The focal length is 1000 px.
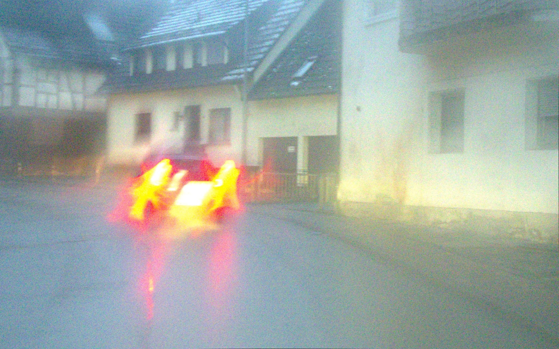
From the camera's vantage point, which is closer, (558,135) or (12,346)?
(12,346)

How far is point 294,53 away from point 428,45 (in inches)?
681

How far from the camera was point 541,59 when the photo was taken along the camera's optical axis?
16.7 metres

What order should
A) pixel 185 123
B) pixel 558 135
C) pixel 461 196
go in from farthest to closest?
pixel 185 123 → pixel 461 196 → pixel 558 135

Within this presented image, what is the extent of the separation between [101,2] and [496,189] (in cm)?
3434

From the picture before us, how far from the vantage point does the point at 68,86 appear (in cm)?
4417

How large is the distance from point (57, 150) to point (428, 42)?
28179mm

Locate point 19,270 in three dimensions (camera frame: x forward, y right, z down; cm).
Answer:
(1252, -323, 125)

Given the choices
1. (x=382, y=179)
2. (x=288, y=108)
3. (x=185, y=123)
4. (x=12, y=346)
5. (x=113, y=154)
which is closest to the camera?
(x=12, y=346)

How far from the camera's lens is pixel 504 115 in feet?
57.5

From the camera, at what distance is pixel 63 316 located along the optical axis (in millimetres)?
9389

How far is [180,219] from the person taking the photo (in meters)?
19.6

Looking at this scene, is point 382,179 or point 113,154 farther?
point 113,154

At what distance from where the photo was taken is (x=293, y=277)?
493 inches

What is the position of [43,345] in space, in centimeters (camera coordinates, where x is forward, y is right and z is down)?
(778, -183, 135)

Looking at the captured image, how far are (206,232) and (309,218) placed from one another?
2855mm

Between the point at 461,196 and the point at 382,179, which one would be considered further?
the point at 382,179

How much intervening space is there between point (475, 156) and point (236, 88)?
19.1 metres

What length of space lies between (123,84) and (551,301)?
34.6 metres

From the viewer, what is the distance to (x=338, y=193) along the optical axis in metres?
24.0

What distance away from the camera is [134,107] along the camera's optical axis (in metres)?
42.3

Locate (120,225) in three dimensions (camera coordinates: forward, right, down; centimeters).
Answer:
(1961, -308, 106)

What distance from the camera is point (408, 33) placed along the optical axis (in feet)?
62.2
